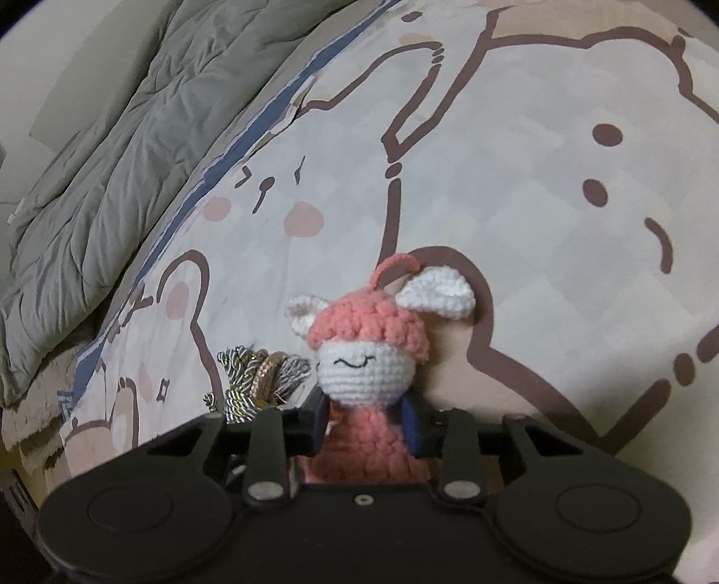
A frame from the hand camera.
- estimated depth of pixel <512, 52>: 0.18 meters.
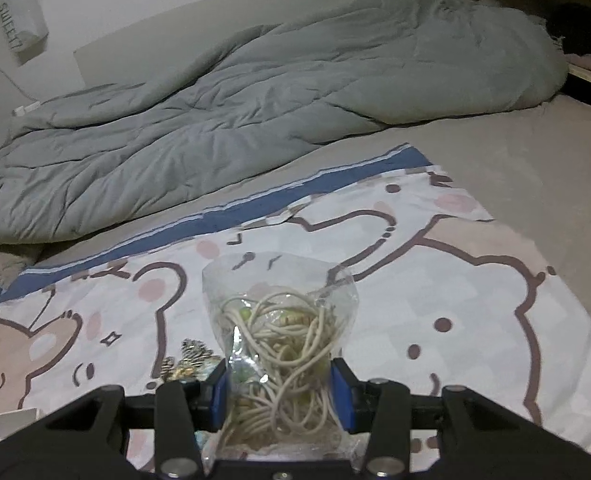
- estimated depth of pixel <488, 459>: 0.05 meters.
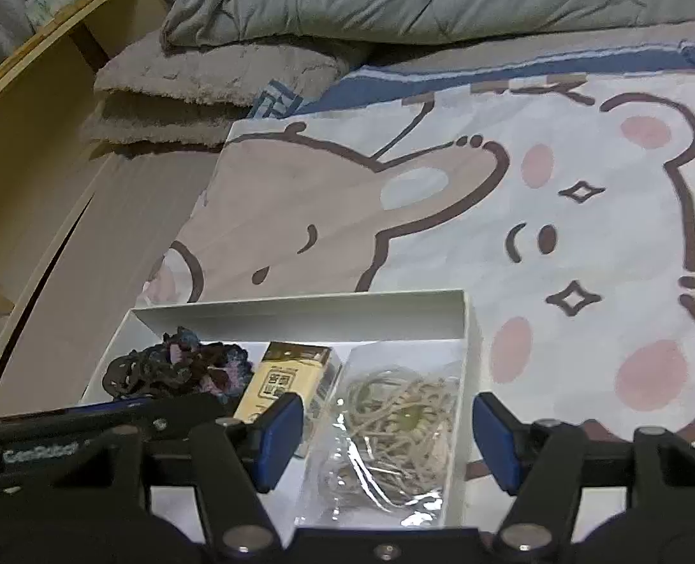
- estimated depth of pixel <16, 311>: 0.62 meters.
